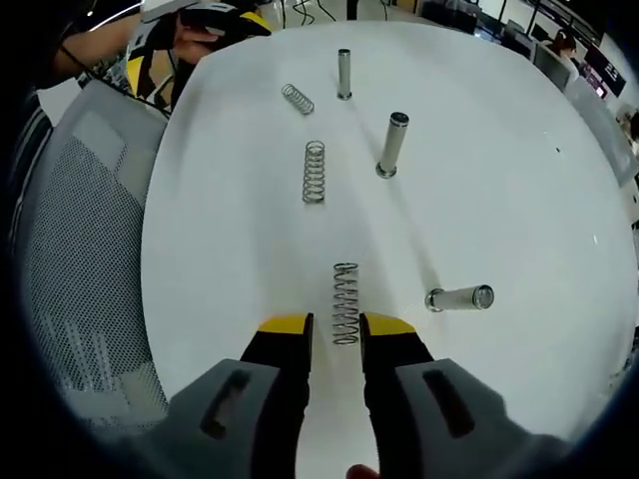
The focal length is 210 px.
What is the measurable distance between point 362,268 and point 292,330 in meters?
0.063

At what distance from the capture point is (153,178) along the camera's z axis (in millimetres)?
186

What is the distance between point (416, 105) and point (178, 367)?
1.140 feet

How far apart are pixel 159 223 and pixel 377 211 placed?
0.664ft

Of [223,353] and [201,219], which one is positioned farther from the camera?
[201,219]

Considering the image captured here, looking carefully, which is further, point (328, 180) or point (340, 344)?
point (328, 180)

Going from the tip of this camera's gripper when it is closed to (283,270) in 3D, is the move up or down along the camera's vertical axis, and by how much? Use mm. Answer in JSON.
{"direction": "up", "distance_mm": 34}

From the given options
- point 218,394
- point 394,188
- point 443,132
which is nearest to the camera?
point 218,394

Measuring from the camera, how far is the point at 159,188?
17.8cm

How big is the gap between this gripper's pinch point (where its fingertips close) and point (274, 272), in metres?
0.053

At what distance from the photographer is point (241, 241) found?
14.7 centimetres

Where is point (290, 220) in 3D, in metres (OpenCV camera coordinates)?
(-0.027, -0.007, 0.151)

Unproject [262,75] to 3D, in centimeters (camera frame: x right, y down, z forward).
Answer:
(-9.8, -23.1, 24.4)

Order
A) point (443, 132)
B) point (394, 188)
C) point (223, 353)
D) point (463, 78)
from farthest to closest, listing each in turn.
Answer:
1. point (463, 78)
2. point (443, 132)
3. point (394, 188)
4. point (223, 353)

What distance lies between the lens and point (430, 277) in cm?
12.8

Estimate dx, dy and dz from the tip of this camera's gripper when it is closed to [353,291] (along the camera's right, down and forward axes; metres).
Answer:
(0.012, -0.023, 0.003)

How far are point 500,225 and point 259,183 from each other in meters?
0.210

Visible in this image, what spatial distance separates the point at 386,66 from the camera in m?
0.238

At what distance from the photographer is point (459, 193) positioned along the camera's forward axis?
0.151 metres

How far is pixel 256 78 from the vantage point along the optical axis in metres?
0.242

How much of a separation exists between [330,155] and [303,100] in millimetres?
89

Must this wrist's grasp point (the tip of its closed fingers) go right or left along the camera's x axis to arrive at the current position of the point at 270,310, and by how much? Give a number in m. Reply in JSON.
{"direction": "left", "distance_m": 0.041}

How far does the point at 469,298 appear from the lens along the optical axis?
7.8 centimetres

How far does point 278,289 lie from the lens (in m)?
0.132

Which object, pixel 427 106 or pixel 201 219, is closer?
pixel 201 219

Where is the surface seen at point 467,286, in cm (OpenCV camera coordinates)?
(9.9, 4.0, 12.3)

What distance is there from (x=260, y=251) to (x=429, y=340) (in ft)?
0.427
